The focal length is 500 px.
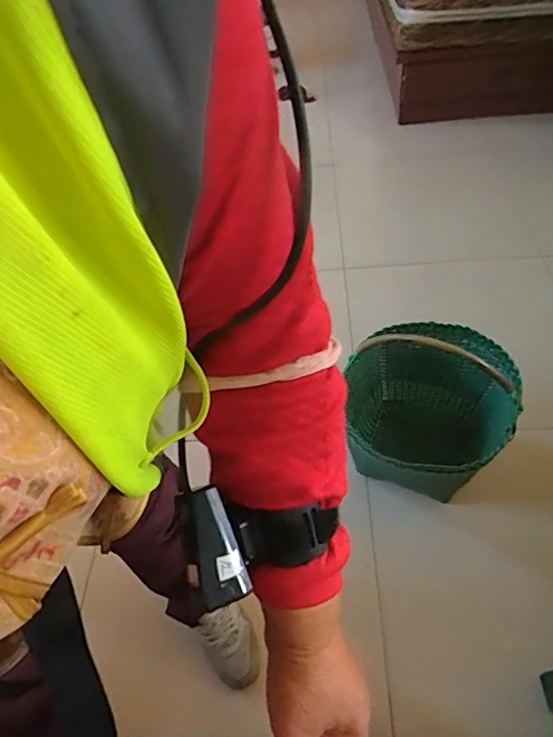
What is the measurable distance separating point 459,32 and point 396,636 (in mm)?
2009

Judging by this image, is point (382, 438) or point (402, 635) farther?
point (382, 438)

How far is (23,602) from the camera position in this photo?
191mm

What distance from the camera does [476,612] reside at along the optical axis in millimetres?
1009

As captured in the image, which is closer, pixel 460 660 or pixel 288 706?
pixel 288 706

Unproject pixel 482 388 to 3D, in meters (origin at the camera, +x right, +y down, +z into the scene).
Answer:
(0.440, 0.042, 1.076)

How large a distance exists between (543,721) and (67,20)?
113.9cm

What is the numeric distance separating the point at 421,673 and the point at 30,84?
1.140m

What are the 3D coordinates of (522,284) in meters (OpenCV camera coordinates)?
(0.654, -0.223, 1.337)

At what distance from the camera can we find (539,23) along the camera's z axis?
2.017 meters

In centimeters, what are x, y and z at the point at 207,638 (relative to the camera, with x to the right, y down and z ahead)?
(-12.3, 48.1, 89.7)

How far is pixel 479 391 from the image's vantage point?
1085 millimetres

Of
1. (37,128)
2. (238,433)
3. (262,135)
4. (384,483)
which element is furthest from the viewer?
(384,483)

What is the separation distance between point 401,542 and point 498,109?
2.111 meters

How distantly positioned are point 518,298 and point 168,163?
1.343 metres

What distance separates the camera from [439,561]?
3.543ft

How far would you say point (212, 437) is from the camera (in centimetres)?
29.6

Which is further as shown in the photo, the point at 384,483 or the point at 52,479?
the point at 384,483

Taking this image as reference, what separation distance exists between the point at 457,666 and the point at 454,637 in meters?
0.050

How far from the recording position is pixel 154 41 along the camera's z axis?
0.127 meters

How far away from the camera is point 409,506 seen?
1.137 m

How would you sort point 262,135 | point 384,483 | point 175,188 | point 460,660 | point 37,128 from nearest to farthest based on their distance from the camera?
point 37,128 < point 175,188 < point 262,135 < point 460,660 < point 384,483

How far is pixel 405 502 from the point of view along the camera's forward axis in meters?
1.142
